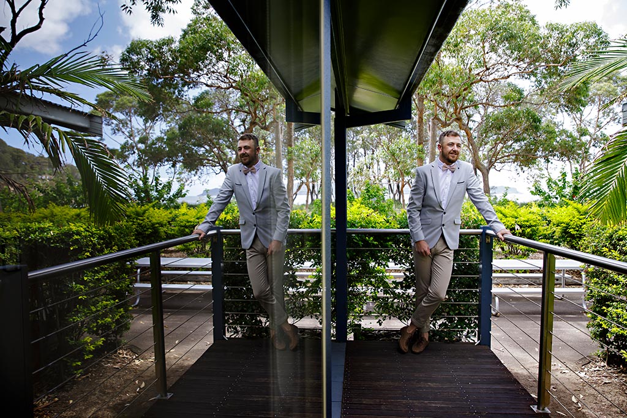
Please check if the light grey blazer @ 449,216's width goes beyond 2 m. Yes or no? no
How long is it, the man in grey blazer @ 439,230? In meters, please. 1.73 m
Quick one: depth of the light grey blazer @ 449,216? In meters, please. 3.88 m
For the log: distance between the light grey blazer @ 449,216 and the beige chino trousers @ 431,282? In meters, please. 0.53 m
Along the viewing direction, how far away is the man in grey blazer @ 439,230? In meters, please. 3.88 m
